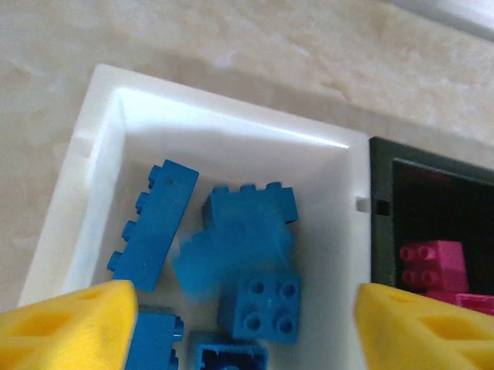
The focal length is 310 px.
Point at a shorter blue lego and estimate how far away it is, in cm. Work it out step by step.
Location: (214, 352)
Opposite edges: (191, 351), (267, 351)
Size in the image = 267 - 191 = 76 px
Actual size: about 3.6 cm
Depth = focal length * actual size / size in the image = 310 * 3.6 / 76 = 14.7 cm
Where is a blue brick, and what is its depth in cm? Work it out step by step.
Location: (258, 243)
Opposite edges: (175, 273), (290, 233)
Size in the image = sqrt((290 - 175)^2 + (273 - 233)^2) = 122 px
Actual size: about 6.0 cm
Depth = focal length * actual size / size in the image = 310 * 6.0 / 122 = 15.2 cm
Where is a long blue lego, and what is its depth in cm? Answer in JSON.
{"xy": [148, 237], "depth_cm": 14.4}
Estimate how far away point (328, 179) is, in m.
0.147
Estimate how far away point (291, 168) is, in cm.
15.9
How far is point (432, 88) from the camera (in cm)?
28.1
